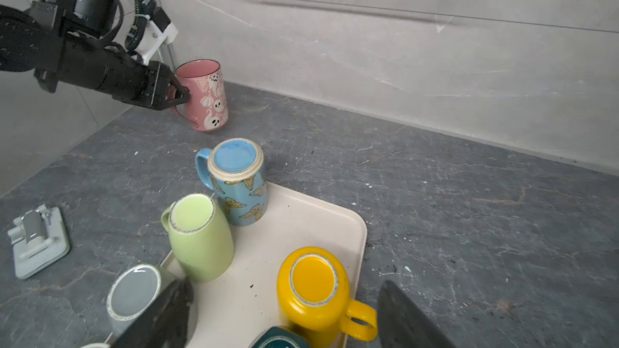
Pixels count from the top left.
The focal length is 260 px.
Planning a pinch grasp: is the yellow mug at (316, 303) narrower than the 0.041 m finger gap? No
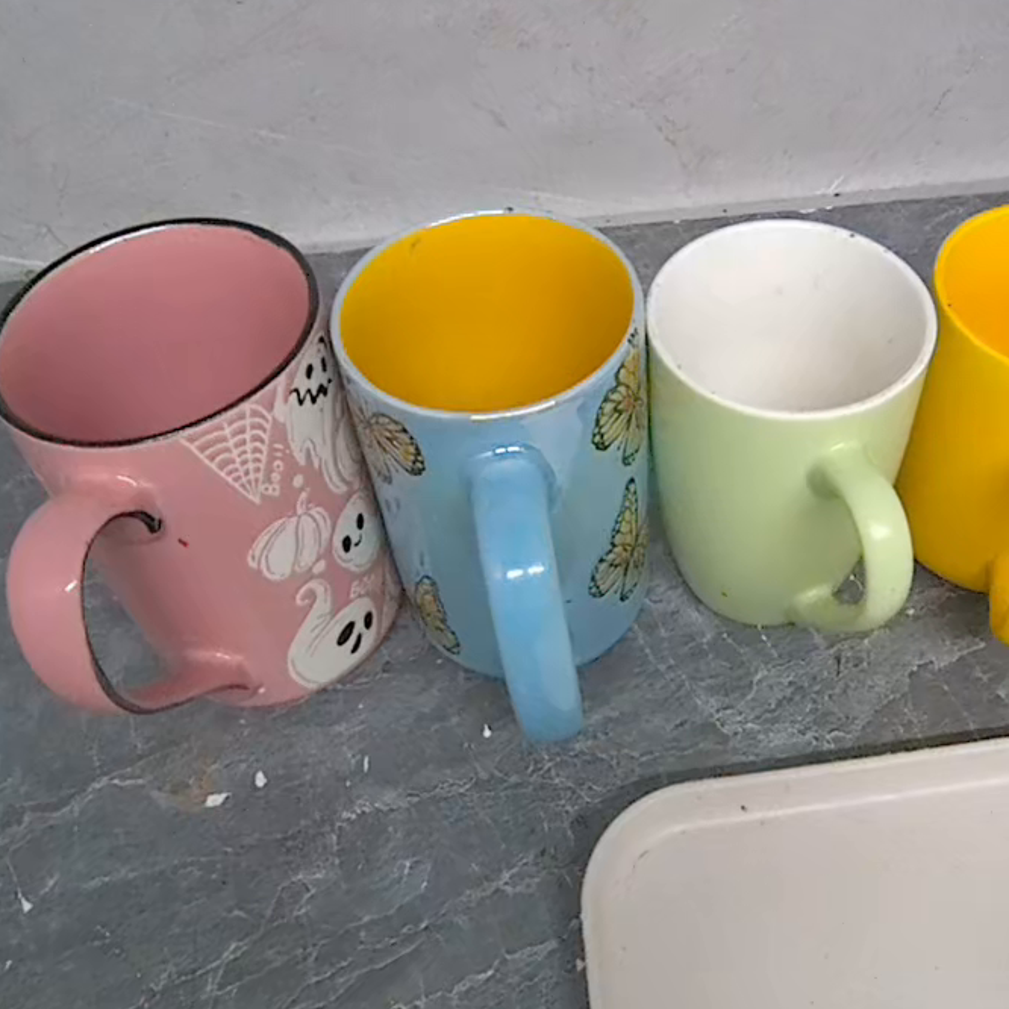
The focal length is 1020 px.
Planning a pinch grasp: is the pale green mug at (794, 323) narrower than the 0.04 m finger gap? No
